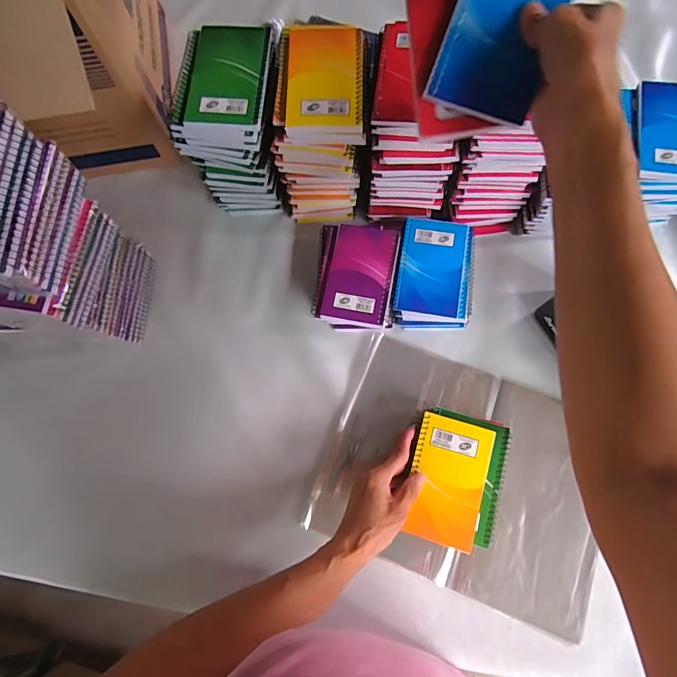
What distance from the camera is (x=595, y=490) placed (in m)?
0.23

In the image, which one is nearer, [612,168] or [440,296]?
[612,168]

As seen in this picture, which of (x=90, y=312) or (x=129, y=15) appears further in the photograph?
(x=129, y=15)

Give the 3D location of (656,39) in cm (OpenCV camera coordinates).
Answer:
(52.5, -49.3, 66.7)

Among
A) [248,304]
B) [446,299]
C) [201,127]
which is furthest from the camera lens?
[248,304]

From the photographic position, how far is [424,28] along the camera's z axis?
33.4 cm

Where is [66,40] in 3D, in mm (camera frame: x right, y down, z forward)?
(-253, -277, 375)

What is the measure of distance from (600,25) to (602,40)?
14 mm

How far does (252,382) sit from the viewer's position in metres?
0.55

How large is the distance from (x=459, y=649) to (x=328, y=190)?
568 mm

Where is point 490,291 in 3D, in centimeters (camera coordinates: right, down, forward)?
(20.9, -6.4, 55.3)

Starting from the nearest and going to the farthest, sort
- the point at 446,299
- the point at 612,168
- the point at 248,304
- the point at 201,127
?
1. the point at 612,168
2. the point at 201,127
3. the point at 446,299
4. the point at 248,304

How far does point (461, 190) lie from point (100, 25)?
44.5cm

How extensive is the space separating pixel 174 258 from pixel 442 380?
0.41 meters

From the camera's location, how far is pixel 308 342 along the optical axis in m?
0.55

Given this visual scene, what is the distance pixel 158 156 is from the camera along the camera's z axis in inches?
24.79

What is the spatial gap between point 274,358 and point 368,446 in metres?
0.17

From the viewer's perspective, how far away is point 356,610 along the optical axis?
17.96 inches

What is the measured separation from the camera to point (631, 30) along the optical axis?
678 millimetres

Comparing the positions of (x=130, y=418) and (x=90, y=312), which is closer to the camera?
(x=90, y=312)

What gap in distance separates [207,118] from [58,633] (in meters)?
1.40

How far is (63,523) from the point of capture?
22.75 inches

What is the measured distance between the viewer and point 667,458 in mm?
206
